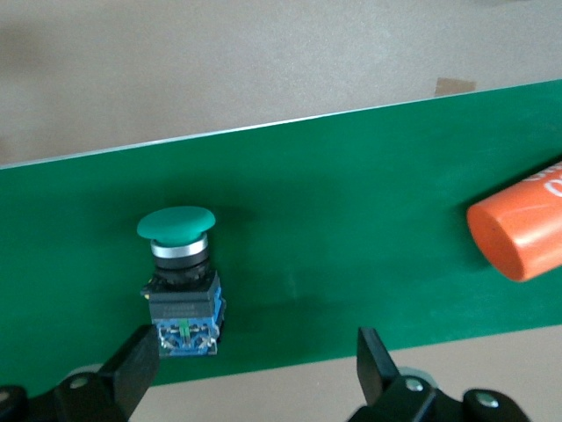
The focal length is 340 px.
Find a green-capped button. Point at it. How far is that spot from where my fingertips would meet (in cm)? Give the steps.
Where the fingertips would meet: at (260, 336), depth ≈ 16.4 cm
Green-capped button: at (176, 226), depth ≈ 17.7 cm
Ahead = object depth - fingertip depth = 17.7 - 16.4 = 1.3 cm
Right of the fingertips ≈ -4.4 cm
Down from the fingertips ≈ -5.2 cm
Straight-line distance = √(ahead² + right² + down²) = √(1.3² + (-4.4)² + (-5.2)²) = 6.9 cm
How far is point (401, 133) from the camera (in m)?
0.18
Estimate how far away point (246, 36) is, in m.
0.23
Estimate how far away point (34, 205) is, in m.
0.19
